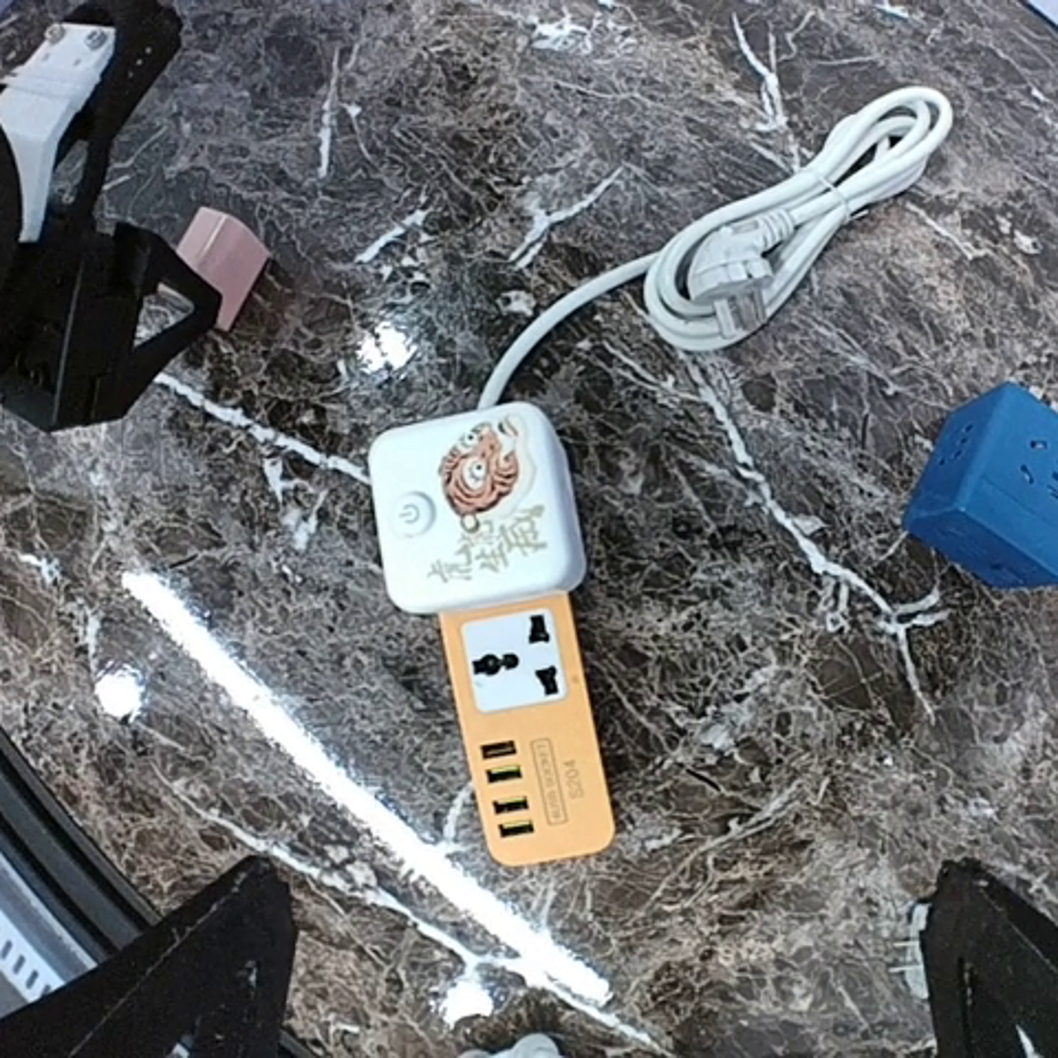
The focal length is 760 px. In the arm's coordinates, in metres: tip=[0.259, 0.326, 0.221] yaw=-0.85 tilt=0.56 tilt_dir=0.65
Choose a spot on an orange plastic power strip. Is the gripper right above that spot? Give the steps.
Orange plastic power strip: at (514, 655)
Where the gripper would land: (592, 728)
Error right in the image ≈ -0.028 m
Error up in the image ≈ 0.027 m
Image right, in the arm's axes = (cos(yaw), sin(yaw)) = (cos(-0.85), sin(-0.85)) = (0.660, -0.751)
Image up, in the arm's axes = (-sin(yaw), cos(yaw)) = (0.751, 0.660)
Move = error right × image right + error up × image up = -0.028 × (0.660, -0.751) + 0.027 × (0.751, 0.660) = (0.002, 0.039) m
Goal = tip + move = (0.259, 0.326) + (0.002, 0.039) = (0.261, 0.365) m
Distance to move = √(0.002² + 0.039²) = 0.039 m
Lined up (within 0.02 m)? 0.039 ≥ 0.02, so no
